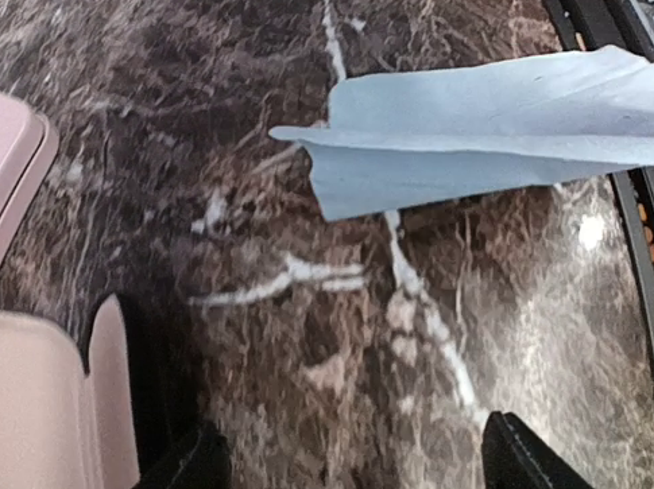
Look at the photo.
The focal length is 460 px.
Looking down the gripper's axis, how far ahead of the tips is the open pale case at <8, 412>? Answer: 2.0 cm
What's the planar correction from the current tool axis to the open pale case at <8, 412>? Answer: 12.8 cm to the left; 3.7 cm down
